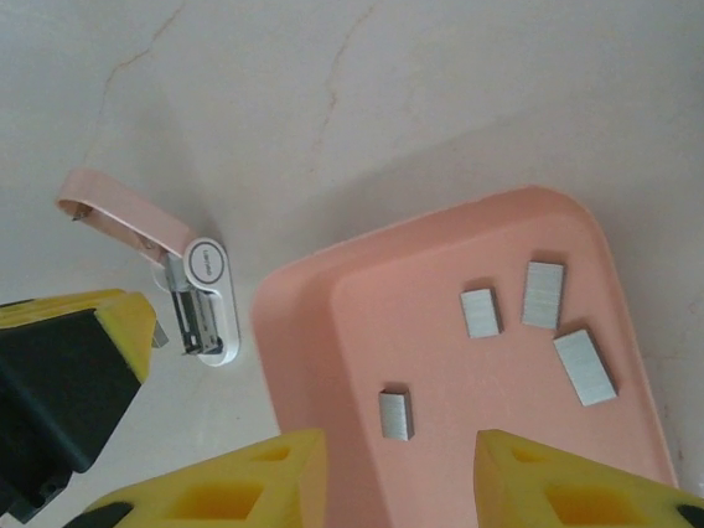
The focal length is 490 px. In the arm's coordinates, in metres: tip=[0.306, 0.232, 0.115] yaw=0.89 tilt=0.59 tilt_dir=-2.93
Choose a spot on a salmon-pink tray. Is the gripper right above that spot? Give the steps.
Salmon-pink tray: pixel (296, 353)
Where the gripper would land: (523, 344)
Gap right in the picture ~ -0.088 m
Gap up in the picture ~ -0.009 m
Picture right, in the arm's axes = (cos(yaw), sin(yaw)) = (cos(0.89), sin(0.89)) = (0.629, 0.777)
Picture up, in the arm's axes = (-sin(yaw), cos(yaw)) = (-0.777, 0.629)
Move = gap right * picture right + gap up * picture up = -0.088 * (0.629, 0.777) + (-0.009) * (-0.777, 0.629) = (-0.048, -0.074) m
New position = tip + move = (0.306, 0.232) + (-0.048, -0.074) = (0.258, 0.158) m
Distance to move = sqrt((-0.048)**2 + (-0.074)**2) = 0.088 m
Lined up (within 0.02 m)? 0.088 >= 0.02, so no
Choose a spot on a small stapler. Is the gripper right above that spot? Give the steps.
Small stapler: pixel (197, 279)
Where the gripper would land: (523, 344)
Gap right in the picture ~ -0.152 m
Gap up in the picture ~ 0.018 m
Picture right, in the arm's axes = (cos(yaw), sin(yaw)) = (cos(0.89), sin(0.89)) = (0.629, 0.777)
Picture up, in the arm's axes = (-sin(yaw), cos(yaw)) = (-0.777, 0.629)
Move = gap right * picture right + gap up * picture up = -0.152 * (0.629, 0.777) + 0.018 * (-0.777, 0.629) = (-0.110, -0.107) m
New position = tip + move = (0.306, 0.232) + (-0.110, -0.107) = (0.196, 0.125) m
Distance to move = sqrt((-0.110)**2 + (-0.107)**2) = 0.153 m
Lined up (within 0.02 m)? 0.153 >= 0.02, so no
